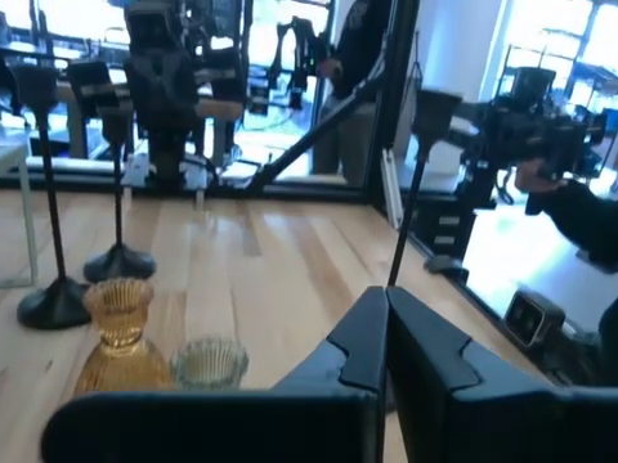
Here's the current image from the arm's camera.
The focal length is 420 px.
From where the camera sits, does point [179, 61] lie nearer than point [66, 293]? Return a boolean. False
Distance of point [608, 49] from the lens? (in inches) Roughly 124.7 inches
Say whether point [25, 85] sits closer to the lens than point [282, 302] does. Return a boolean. True
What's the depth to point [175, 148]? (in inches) Roughly 27.9 inches
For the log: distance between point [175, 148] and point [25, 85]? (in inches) Roughly 14.7 inches
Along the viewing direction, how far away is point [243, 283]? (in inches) Roughly 19.5 inches
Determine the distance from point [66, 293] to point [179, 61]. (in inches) Roughly 12.0 inches
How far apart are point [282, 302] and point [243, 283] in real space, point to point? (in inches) Roughly 2.3 inches
